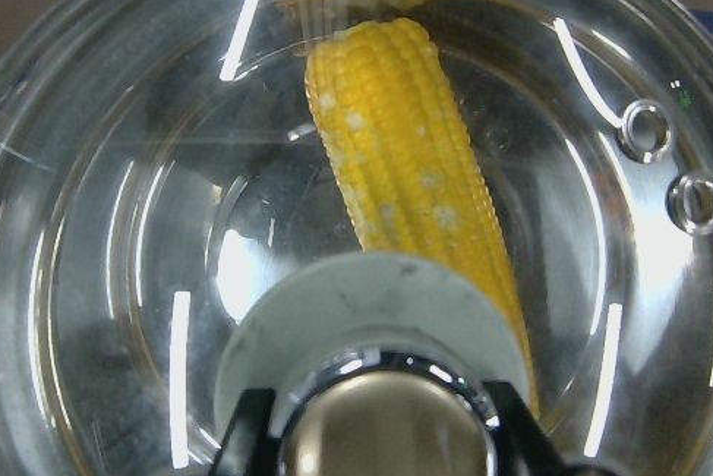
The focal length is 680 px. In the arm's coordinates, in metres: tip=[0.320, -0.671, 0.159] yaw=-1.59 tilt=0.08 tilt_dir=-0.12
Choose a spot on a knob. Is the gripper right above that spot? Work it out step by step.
Knob: pixel (388, 467)
Going straight down, the gripper lands at: (373, 419)
Gap right in the image: about 0.000 m
Gap up in the image: about 0.006 m (measured in the arm's xy plane; from this camera angle, the point appears below the landing spot)
Image right, in the arm's axes = (cos(yaw), sin(yaw)) = (cos(-1.59), sin(-1.59)) = (-0.019, -1.000)
Image up, in the arm's axes = (-sin(yaw), cos(yaw)) = (1.000, -0.019)
Move = gap right * image right + gap up * image up = 0.000 * (-0.019, -1.000) + 0.006 * (1.000, -0.019) = (0.006, 0.000) m
Target = tip + move = (0.320, -0.671) + (0.006, 0.000) = (0.326, -0.671) m
Distance to move = sqrt(0.006^2 + 0.000^2) = 0.006 m
Lined up (within 0.02 m)? 0.006 < 0.02, so yes
